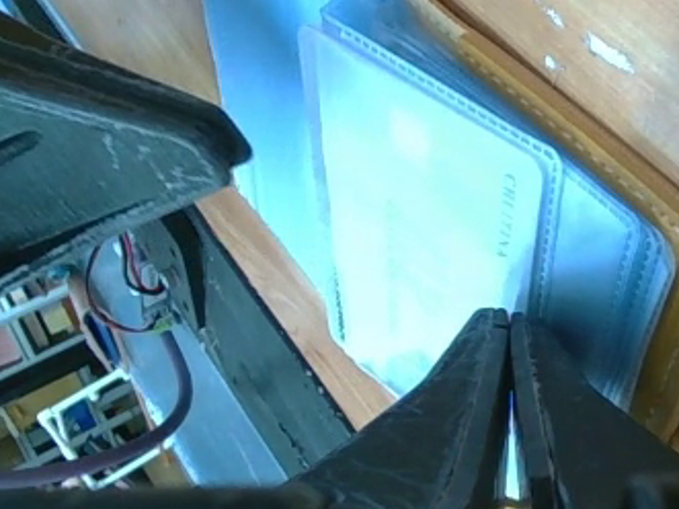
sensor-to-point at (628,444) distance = 0.08 metres
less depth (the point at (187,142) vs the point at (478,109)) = The point at (478,109)
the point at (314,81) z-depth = 0.16 metres
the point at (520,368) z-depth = 0.11 metres
